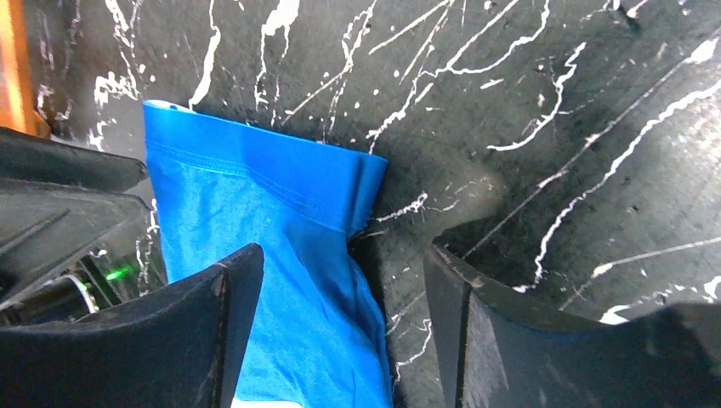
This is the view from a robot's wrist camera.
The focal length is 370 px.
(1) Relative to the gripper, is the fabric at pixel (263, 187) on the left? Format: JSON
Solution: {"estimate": true}
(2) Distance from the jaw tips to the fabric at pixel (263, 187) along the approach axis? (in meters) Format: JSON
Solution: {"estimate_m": 0.047}
